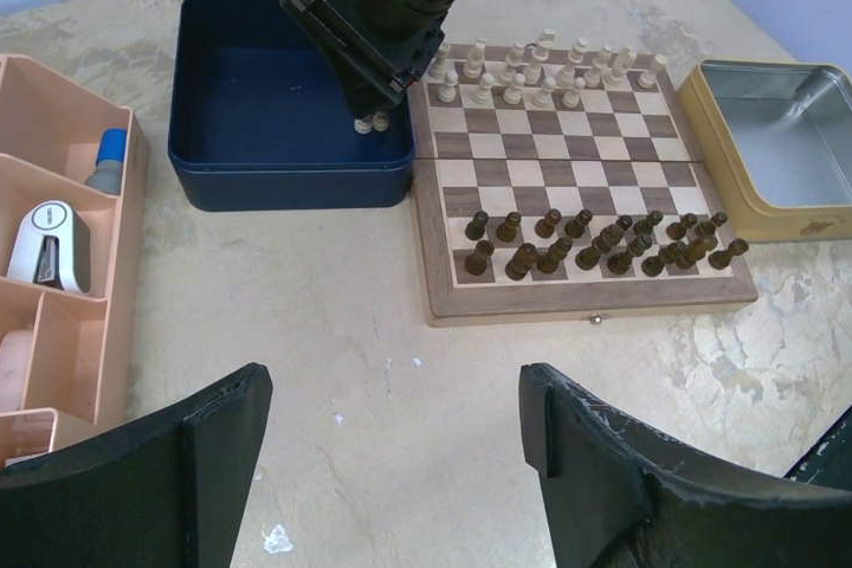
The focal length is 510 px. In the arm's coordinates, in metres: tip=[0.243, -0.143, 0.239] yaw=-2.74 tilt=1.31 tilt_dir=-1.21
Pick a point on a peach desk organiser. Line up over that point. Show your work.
Peach desk organiser: pixel (13, 124)
Where the gripper would land: (366, 475)
Gap right in the picture: about -0.248 m
Gap up in the picture: about 0.205 m
Picture right, in the arm's axes = (cos(yaw), sin(yaw)) = (cos(-2.74), sin(-2.74)) = (-0.920, -0.391)
Picture up, in the arm's axes = (-sin(yaw), cos(yaw)) = (0.391, -0.920)
Move = gap right * picture right + gap up * picture up = -0.248 * (-0.920, -0.391) + 0.205 * (0.391, -0.920) = (0.308, -0.092) m
Target = tip + move = (0.243, -0.143) + (0.308, -0.092) = (0.551, -0.235) m
Distance to move = sqrt(0.308^2 + (-0.092)^2) = 0.321 m
Lined up before moving (within 0.02 m)? 0.321 >= 0.02, so no
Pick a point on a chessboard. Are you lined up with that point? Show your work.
Chessboard: pixel (602, 156)
Where the gripper would land: (366, 475)
Gap right in the picture: about 0.202 m
Gap up in the picture: about 0.279 m
Picture right, in the arm's axes = (cos(yaw), sin(yaw)) = (cos(-2.74), sin(-2.74)) = (-0.920, -0.391)
Picture up, in the arm's axes = (-sin(yaw), cos(yaw)) = (0.391, -0.920)
Move = gap right * picture right + gap up * picture up = 0.202 * (-0.920, -0.391) + 0.279 * (0.391, -0.920) = (-0.077, -0.336) m
Target = tip + move = (0.243, -0.143) + (-0.077, -0.336) = (0.166, -0.479) m
Distance to move = sqrt((-0.077)^2 + (-0.336)^2) = 0.345 m
Lined up (within 0.02 m)? 0.345 >= 0.02, so no
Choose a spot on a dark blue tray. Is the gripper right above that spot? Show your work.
Dark blue tray: pixel (268, 150)
Where the gripper would land: (366, 475)
Gap right in the picture: about -0.100 m
Gap up in the picture: about 0.264 m
Picture right, in the arm's axes = (cos(yaw), sin(yaw)) = (cos(-2.74), sin(-2.74)) = (-0.920, -0.391)
Picture up, in the arm's axes = (-sin(yaw), cos(yaw)) = (0.391, -0.920)
Move = gap right * picture right + gap up * picture up = -0.100 * (-0.920, -0.391) + 0.264 * (0.391, -0.920) = (0.195, -0.204) m
Target = tip + move = (0.243, -0.143) + (0.195, -0.204) = (0.438, -0.347) m
Distance to move = sqrt(0.195^2 + (-0.204)^2) = 0.282 m
Lined up (within 0.02 m)? 0.282 >= 0.02, so no
